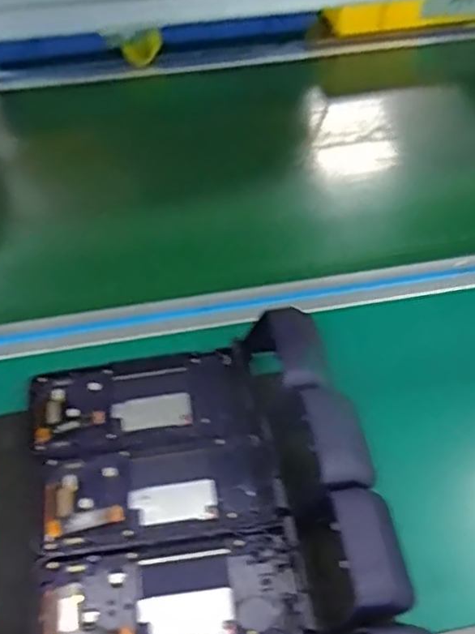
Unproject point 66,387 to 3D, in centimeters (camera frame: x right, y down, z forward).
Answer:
(-13.1, 5.8, 50.2)

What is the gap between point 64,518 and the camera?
1.375 feet

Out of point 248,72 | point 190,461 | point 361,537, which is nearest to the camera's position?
point 361,537

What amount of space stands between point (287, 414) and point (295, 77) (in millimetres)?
633

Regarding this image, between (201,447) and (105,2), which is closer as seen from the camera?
(201,447)

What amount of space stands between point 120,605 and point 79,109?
0.672 meters

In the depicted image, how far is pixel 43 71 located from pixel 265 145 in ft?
0.974

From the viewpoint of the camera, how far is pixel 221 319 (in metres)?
0.581

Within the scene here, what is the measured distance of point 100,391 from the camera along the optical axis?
50.3 centimetres

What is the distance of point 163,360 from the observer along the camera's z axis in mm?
529

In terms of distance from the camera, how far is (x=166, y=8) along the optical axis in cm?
58.5

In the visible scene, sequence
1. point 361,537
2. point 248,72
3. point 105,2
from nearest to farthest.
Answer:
point 361,537, point 105,2, point 248,72

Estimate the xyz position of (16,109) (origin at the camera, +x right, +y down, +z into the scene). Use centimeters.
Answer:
(-27.5, -24.5, 89.5)

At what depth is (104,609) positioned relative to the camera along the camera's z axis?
37.1cm

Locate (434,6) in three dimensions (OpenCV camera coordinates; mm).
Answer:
(265, -397, 977)

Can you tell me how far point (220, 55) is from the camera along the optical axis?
977mm

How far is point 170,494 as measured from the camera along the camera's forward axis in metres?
0.431

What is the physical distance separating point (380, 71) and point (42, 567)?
843 mm

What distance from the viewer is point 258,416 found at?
460mm

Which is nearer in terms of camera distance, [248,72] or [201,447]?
[201,447]

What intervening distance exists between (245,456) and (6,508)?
17.1cm

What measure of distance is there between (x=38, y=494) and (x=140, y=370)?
130 millimetres
